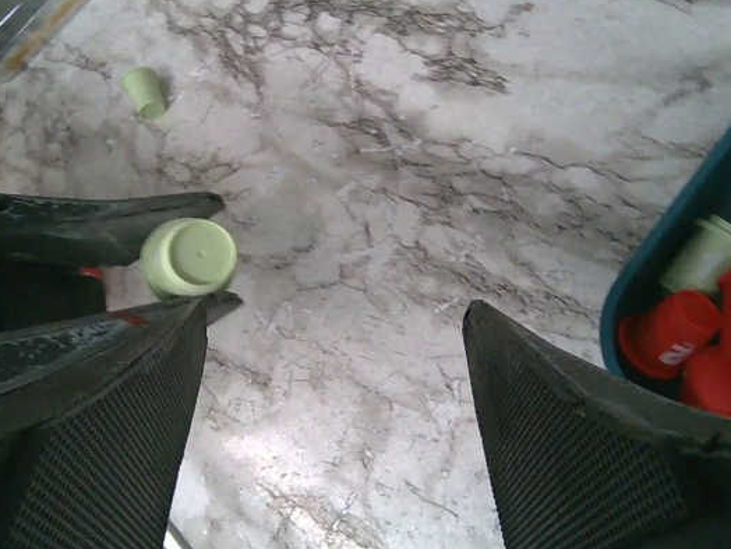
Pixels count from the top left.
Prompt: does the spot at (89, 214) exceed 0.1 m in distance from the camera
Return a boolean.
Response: True

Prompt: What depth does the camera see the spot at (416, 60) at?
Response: Its depth is about 41 cm.

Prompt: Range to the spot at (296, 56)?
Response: I'd estimate 45 cm.

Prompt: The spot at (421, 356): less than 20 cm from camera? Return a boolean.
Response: False

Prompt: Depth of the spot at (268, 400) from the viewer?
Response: Estimated at 38 cm.

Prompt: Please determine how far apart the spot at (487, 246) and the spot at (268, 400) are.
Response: That's roughly 18 cm.

